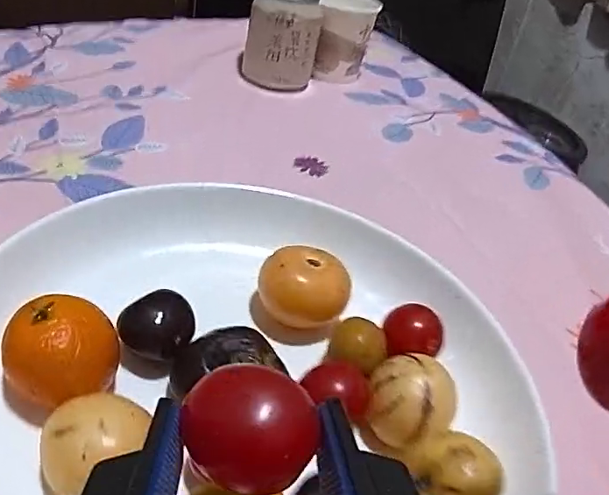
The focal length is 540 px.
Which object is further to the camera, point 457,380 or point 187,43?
point 187,43

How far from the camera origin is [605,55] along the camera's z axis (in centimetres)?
136.4

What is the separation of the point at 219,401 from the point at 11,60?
0.46 m

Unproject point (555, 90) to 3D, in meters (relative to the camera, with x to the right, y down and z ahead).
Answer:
(0.808, -0.505, 1.546)

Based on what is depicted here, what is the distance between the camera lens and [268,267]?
0.797ft

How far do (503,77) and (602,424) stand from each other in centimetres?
168.3

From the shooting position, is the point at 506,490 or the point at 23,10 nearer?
the point at 506,490

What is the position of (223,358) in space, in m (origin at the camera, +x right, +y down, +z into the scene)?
(-0.031, 0.043, 0.203)

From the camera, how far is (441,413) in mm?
202

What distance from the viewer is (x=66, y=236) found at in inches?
9.25

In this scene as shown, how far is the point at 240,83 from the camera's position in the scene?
0.48 metres

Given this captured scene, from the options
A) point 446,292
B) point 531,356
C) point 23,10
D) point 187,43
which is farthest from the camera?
point 23,10

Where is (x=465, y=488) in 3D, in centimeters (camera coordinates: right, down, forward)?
(5.8, 8.3, 17.0)

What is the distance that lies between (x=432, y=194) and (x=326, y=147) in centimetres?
9.0

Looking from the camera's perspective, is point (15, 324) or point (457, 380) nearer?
point (15, 324)

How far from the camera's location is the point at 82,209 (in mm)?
243

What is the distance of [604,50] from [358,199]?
143.3cm

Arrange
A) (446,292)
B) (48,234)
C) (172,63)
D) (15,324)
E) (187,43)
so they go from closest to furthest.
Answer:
(15,324), (48,234), (446,292), (172,63), (187,43)

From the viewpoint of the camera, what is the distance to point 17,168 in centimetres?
31.7

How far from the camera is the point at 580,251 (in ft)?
1.26

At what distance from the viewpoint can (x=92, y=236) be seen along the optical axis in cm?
24.5

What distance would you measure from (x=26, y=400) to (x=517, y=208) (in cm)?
36.8

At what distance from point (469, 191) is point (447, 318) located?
7.17 inches
